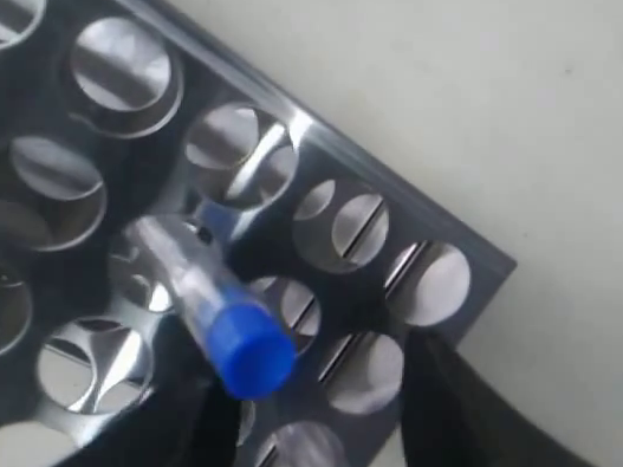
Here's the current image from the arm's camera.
The real-world distance between the spot at pixel x=467, y=5 and the spot at pixel x=565, y=413 is approximately 0.194 meters.
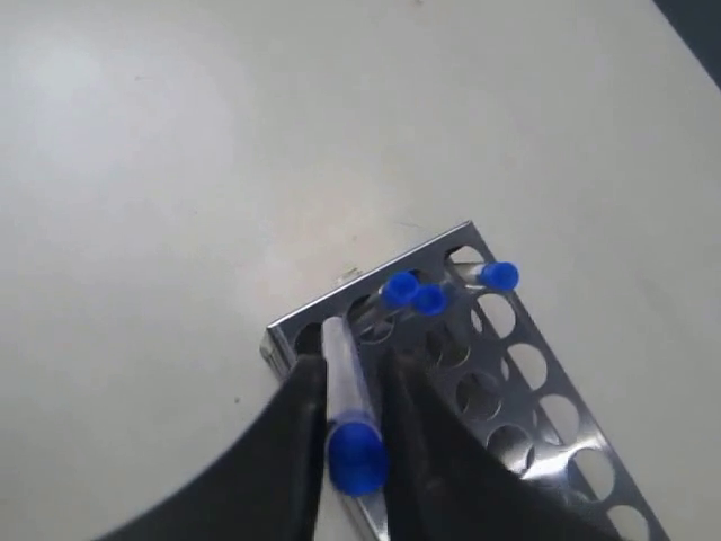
The real-world distance between the spot at pixel x=321, y=127 and the spot at pixel x=90, y=219 is approximately 0.148 meters.
